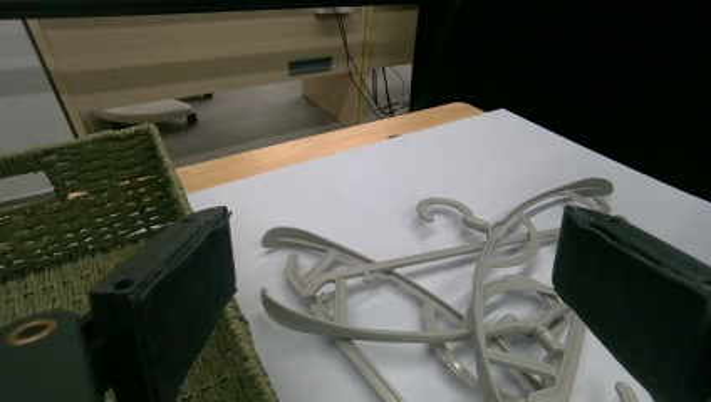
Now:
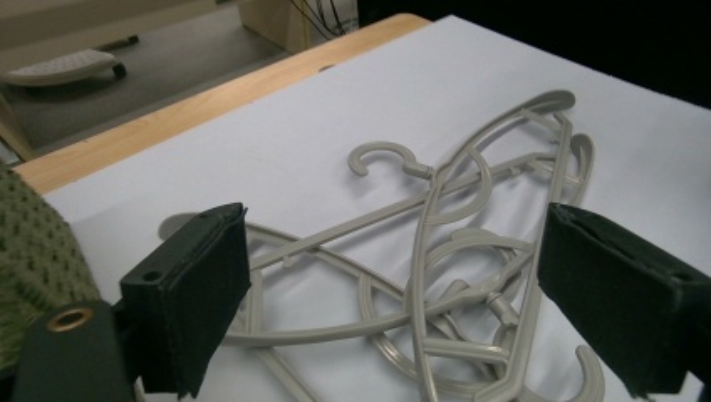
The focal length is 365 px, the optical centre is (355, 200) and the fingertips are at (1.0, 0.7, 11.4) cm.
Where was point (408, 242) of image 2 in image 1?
[465, 280]
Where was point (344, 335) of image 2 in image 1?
[414, 340]
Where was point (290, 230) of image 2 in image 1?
[367, 254]
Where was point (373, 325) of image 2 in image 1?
[438, 335]
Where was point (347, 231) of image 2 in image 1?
[415, 262]
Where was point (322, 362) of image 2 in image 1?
[393, 362]
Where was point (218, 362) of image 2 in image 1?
[303, 348]
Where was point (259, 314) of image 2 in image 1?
[344, 313]
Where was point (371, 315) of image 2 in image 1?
[435, 331]
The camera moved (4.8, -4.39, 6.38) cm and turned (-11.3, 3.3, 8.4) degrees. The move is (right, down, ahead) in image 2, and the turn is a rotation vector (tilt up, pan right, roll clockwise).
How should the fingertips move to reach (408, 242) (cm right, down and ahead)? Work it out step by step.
In image 1: (465, 280)
Lens distortion: small
Without the rotation = (465, 280) rotated by (11.3, -3.3, -8.4) degrees = (446, 192)
Disparity in y = 192 − 242 = -50 px
Pixels from centre = 192 − 200 = -8 px
Depth = (focal length × move down − pixels from centre × move ahead) ÷ disparity = (365 × (-4.39) − (-8) × 6.38) ÷ (-50) = (-1602.35 − (-51.04)) ÷ (-50) = -1551.31 ÷ (-50) = 31.0 cm
Right of the camera = (x − centre x) × depth ÷ focal length = (408 − 355) × 31.0 ÷ 365 = 4.5 cm
Down from the camera = (y − centre y) × depth ÷ focal length = (242 − 200) × 31.0 ÷ 365 = 3.6 cm
Offset = (right, down, depth) − fingertips = (4.5, 3.6, 31.0) − (1.0, 0.7, 11.4) = (3.5, 2.9, 19.6) cm
Between the fingers? no
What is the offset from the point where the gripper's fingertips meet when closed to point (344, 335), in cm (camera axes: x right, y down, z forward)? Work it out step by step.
In image 1: (414, 340)
Lens distortion: small
Without the rotation = (414, 340) rotated by (11.3, -3.3, -8.4) degrees = (404, 254)
Disparity in y = 254 − 335 = -81 px
Pixels from centre = 254 − 200 = 54 px
Depth = (focal length × move down − pixels from centre × move ahead) ÷ disparity = (365 × (-4.39) − 54 × 6.38) ÷ (-81) = (-1602.35 − 344.52) ÷ (-81) = -1946.87 ÷ (-81) = 24.0 cm
Right of the camera = (x − centre x) × depth ÷ focal length = (344 − 355) × 24.0 ÷ 365 = -0.7 cm
Down from the camera = (y − centre y) × depth ÷ focal length = (335 − 200) × 24.0 ÷ 365 = 8.9 cm
Offset = (right, down, depth) − fingertips = (-0.7, 8.9, 24.0) − (1.0, 0.7, 11.4) = (-1.7, 8.2, 12.6) cm
Between the fingers? no
